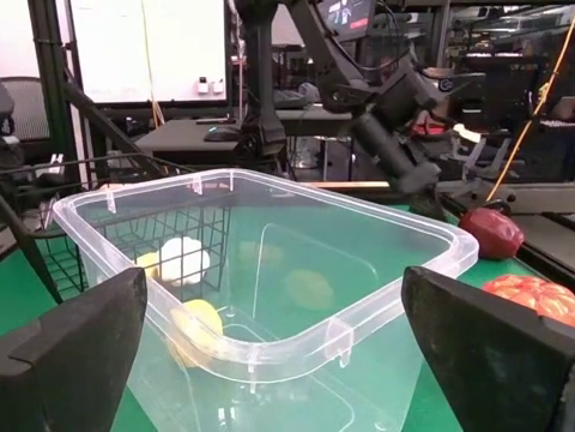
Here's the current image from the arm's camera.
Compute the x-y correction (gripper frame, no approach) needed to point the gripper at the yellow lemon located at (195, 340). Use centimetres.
left by 2.7 cm / down by 3.5 cm
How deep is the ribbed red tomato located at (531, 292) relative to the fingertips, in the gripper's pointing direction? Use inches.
8.0 in
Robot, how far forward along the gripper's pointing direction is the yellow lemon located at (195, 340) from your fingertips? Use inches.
0.8 in
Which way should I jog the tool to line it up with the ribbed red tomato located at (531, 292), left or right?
right
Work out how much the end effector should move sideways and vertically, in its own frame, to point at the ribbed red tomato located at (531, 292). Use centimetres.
right by 24.5 cm / down by 12.6 cm
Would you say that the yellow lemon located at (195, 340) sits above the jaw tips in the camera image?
no
